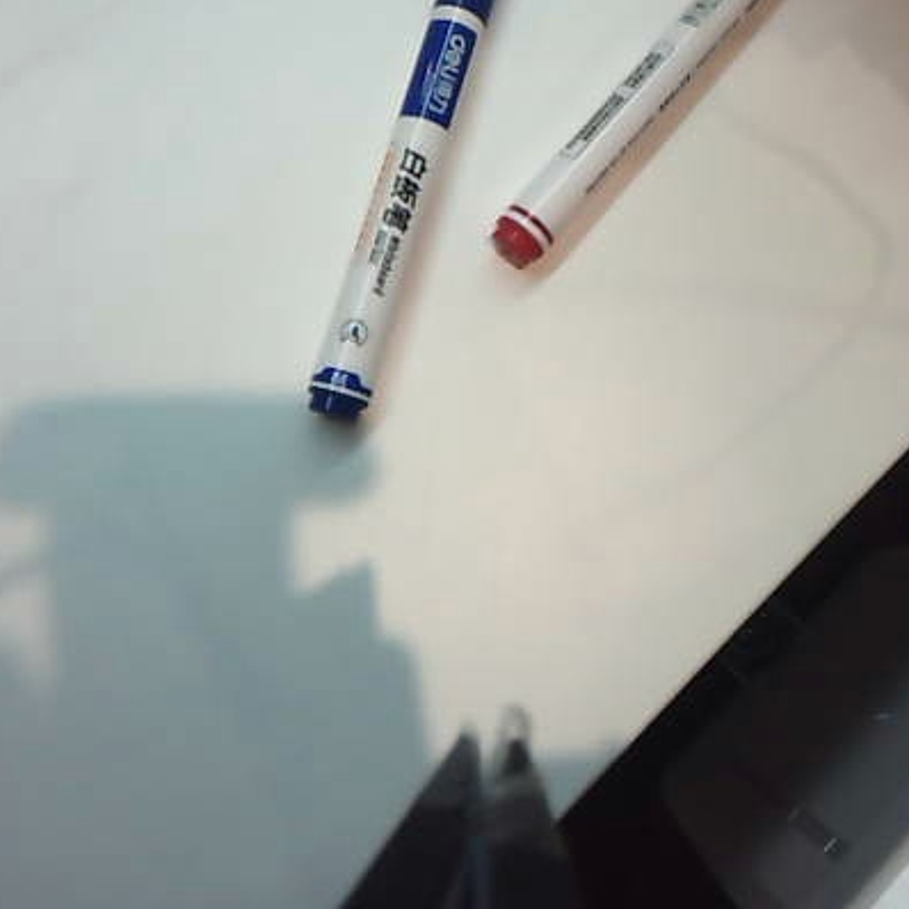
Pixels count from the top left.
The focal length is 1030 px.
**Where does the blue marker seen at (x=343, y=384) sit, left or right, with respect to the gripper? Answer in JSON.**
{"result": "left"}

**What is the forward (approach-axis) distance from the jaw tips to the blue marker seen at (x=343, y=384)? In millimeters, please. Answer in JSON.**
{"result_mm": 155}

